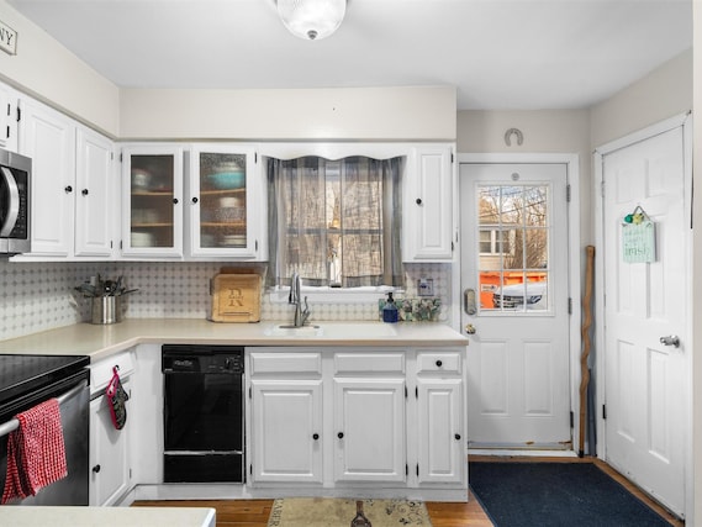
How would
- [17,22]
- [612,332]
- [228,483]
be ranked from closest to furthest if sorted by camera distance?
[17,22], [228,483], [612,332]

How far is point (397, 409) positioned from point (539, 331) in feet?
4.41

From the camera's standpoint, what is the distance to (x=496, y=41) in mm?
2149

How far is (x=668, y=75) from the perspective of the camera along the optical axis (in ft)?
7.91

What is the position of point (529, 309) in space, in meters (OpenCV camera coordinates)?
(1.28, 0.33, 3.05)

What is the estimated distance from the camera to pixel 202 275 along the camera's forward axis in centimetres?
294

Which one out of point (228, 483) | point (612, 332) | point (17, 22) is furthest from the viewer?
point (612, 332)

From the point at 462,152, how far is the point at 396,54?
1.02 m

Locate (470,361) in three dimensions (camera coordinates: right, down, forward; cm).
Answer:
(86, 70, 303)

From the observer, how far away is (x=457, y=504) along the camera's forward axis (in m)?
2.35

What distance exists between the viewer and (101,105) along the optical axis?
2.43m

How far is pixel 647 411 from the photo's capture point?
8.29 ft

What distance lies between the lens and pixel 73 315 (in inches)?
105

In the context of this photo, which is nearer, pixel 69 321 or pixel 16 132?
pixel 16 132

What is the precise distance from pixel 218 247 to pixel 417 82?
1627mm

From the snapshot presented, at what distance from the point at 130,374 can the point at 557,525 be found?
2393 mm

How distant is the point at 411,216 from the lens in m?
2.71

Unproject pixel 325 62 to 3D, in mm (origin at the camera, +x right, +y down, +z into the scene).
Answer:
(-147, -1126, 2326)

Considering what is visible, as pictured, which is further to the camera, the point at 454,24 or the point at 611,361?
the point at 611,361

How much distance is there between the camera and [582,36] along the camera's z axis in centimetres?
212

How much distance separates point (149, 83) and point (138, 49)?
41cm

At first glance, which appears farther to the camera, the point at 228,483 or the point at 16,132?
the point at 228,483

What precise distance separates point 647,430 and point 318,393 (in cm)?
195
